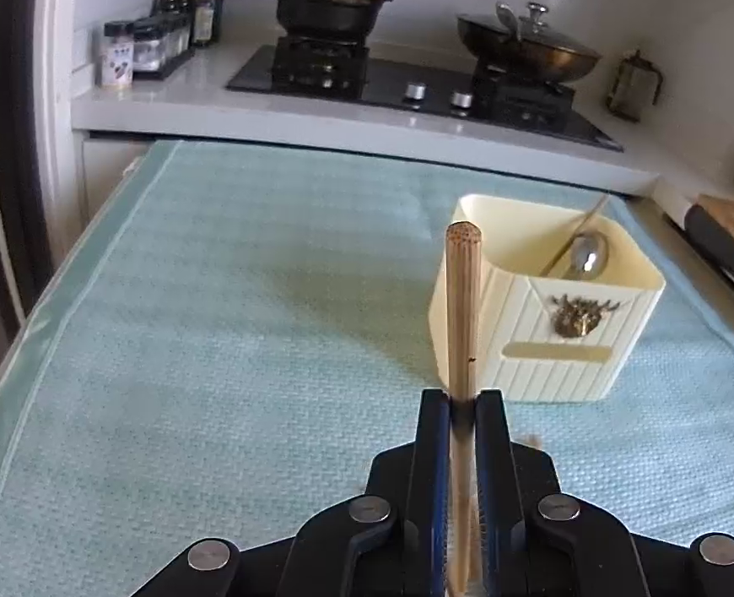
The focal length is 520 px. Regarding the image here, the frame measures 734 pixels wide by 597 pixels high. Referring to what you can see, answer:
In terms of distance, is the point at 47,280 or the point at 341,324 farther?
the point at 47,280

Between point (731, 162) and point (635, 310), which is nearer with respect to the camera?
point (635, 310)

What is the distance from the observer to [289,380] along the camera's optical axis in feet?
1.341

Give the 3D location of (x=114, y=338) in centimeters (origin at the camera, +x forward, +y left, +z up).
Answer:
(40.8, 21.7, -3.5)

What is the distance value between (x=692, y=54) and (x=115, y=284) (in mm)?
1277

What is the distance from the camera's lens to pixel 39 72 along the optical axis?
1.984 ft

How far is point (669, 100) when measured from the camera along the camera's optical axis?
1.082 metres

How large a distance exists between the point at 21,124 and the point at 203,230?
41.0cm

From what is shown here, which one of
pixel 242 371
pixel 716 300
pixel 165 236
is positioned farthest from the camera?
pixel 716 300

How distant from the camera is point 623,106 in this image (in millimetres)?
1209

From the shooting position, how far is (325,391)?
406 millimetres

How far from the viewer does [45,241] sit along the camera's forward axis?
2.501ft

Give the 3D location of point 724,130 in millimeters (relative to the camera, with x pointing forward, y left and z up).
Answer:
(895, -762, 365)

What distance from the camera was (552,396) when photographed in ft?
1.365

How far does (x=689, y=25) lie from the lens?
0.980m

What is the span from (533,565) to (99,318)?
44.1cm

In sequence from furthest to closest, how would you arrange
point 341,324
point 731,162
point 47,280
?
point 731,162 > point 47,280 > point 341,324

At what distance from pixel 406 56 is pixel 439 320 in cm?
100.0

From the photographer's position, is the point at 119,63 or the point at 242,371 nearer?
the point at 242,371

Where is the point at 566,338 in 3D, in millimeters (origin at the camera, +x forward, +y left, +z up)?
(376, -150, -31)

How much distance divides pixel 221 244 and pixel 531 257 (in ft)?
1.052

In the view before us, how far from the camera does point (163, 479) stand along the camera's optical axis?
317mm

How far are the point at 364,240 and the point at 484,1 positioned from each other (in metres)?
0.930
